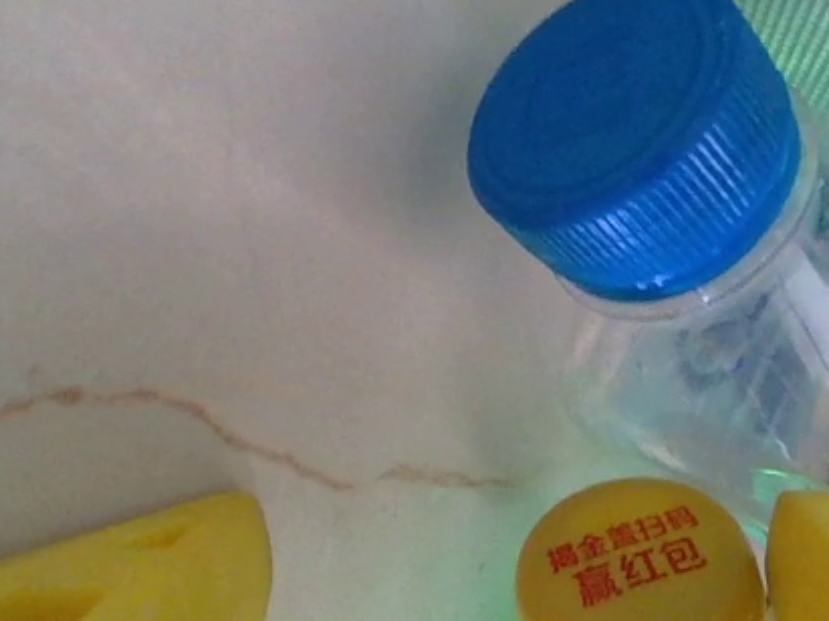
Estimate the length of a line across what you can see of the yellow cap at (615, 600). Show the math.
Real size ~ 2.7 cm
Endpoints: (519, 600), (763, 600)
Size in the image = 763 - 519 = 244 px
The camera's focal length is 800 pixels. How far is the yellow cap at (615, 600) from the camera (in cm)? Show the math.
Distance = focal length * real size / size in the image = 800 * 2.7 / 244 = 8.9 cm
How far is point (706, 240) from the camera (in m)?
0.071
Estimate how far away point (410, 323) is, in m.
0.103
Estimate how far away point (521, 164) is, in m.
0.074
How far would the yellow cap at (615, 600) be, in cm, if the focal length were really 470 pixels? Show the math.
Distance = focal length * real size / size in the image = 470 * 2.7 / 244 = 5.2 cm
